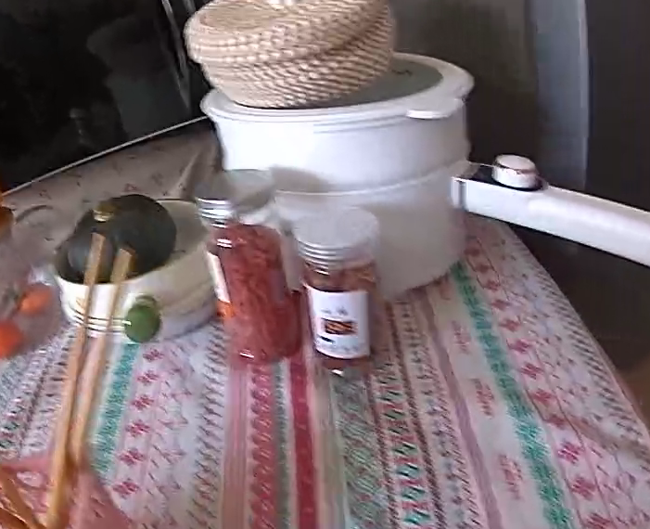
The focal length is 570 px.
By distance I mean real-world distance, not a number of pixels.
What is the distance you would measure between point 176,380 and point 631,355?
74.2 cm

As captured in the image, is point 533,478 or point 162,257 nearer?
point 533,478

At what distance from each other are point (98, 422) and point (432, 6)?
1.987 ft

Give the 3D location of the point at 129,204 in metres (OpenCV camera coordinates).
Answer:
(-0.179, -0.061, 0.515)

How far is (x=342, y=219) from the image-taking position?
0.42m

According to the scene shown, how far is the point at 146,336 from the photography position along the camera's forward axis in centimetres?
43.5

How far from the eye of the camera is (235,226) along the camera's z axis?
0.41 meters

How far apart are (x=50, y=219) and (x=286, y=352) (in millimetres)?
317

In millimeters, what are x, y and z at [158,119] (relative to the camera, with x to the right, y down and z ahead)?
(-189, -181, 655)

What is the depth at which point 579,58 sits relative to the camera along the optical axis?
0.52m

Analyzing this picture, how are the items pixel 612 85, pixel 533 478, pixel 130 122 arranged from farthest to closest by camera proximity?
pixel 130 122
pixel 612 85
pixel 533 478

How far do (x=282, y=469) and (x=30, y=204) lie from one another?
44.3cm

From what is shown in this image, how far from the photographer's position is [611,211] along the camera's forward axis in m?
0.43

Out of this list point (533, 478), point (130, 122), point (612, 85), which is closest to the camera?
point (533, 478)

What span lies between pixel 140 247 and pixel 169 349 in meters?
0.10

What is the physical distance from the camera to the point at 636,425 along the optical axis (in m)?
0.38

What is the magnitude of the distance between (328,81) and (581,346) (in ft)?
0.97

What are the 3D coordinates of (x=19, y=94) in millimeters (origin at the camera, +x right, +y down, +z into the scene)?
(-316, -206, 549)

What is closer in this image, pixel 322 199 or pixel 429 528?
pixel 429 528

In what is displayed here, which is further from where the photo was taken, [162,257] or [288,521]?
[162,257]

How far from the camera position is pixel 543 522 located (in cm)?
32.1

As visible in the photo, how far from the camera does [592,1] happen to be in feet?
1.61

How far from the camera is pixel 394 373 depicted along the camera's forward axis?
453 mm
